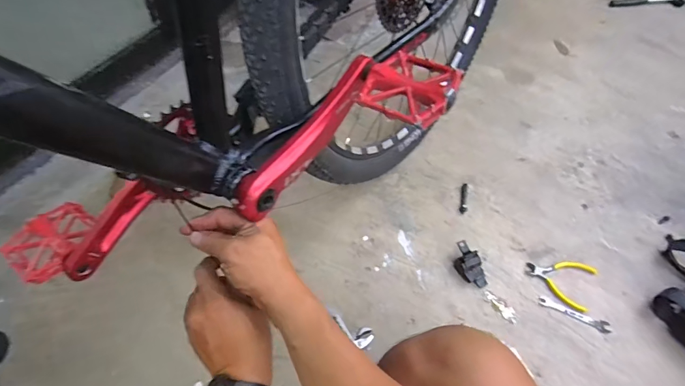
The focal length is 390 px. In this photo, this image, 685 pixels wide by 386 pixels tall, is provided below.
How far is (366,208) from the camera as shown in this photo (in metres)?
0.775

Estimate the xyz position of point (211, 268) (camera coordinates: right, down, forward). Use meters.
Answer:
(-0.145, 0.084, 0.433)

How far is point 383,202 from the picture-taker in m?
0.781

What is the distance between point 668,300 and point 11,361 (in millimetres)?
1042

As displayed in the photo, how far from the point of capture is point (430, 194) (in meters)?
0.798

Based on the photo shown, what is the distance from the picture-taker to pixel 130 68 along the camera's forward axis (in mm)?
975

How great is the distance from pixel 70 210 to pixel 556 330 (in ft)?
2.416

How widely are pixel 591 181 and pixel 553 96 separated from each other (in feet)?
0.873

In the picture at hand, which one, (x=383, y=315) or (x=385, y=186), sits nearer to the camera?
(x=383, y=315)

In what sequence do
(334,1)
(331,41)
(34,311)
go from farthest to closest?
(331,41), (34,311), (334,1)

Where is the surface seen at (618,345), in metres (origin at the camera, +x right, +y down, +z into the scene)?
(0.441, 0.244, 0.626)

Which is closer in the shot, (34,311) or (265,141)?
(265,141)

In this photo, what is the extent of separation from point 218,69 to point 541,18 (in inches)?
49.07

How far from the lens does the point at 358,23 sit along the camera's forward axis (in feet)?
3.584

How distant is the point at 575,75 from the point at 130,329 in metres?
1.169

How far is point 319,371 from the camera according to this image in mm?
346

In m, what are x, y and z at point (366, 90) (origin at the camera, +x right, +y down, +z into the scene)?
(0.024, -0.105, 0.404)

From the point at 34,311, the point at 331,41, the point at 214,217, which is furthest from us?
the point at 331,41

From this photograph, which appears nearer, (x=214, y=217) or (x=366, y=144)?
(x=214, y=217)

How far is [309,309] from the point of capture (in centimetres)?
37.2

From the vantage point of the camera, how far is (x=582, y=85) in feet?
3.308

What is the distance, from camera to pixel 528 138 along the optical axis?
2.996ft

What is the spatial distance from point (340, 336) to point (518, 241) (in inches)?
19.90
